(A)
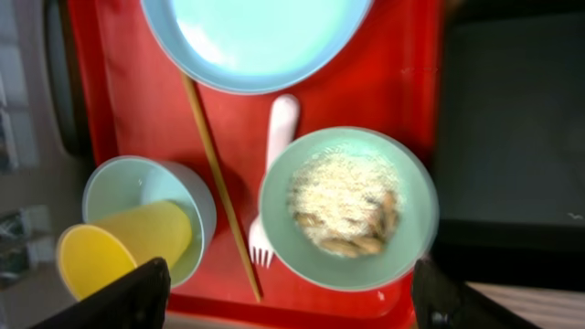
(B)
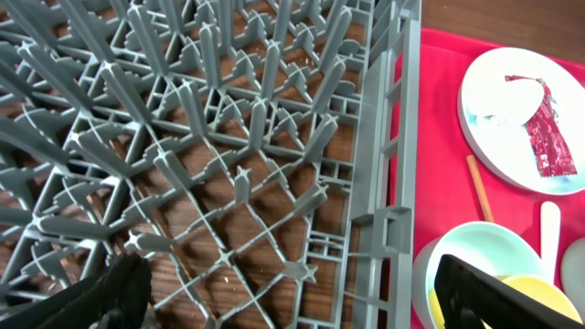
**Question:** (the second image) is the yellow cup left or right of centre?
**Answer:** right

